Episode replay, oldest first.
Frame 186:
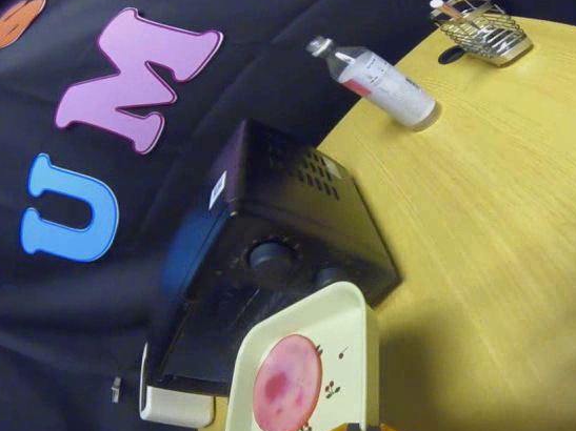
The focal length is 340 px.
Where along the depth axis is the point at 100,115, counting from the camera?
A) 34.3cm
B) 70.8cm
B) 70.8cm
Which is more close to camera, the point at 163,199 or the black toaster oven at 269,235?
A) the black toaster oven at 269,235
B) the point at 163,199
A) the black toaster oven at 269,235
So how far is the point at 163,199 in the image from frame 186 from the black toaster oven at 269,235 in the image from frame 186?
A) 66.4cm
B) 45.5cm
A) 66.4cm
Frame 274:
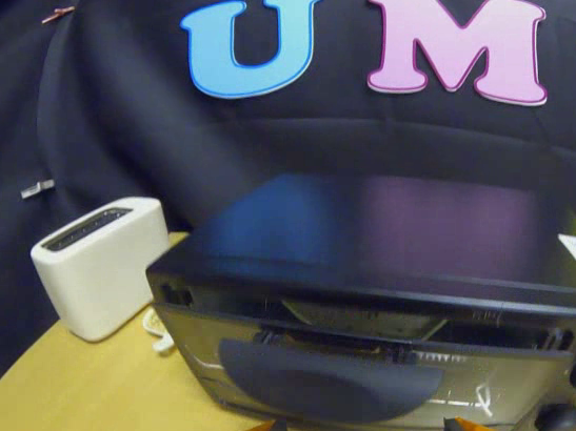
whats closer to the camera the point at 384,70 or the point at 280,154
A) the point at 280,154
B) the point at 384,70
B) the point at 384,70
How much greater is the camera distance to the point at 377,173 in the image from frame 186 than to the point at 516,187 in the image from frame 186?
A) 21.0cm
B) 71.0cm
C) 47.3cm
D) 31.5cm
A) 21.0cm
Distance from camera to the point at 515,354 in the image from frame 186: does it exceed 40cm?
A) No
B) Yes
A) No
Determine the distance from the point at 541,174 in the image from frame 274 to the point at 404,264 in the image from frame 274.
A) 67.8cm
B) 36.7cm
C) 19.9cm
A) 67.8cm
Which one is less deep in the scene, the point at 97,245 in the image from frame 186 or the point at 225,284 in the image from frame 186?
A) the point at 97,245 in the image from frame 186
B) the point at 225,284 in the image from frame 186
B) the point at 225,284 in the image from frame 186
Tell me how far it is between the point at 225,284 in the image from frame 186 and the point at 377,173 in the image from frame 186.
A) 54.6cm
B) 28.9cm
B) 28.9cm
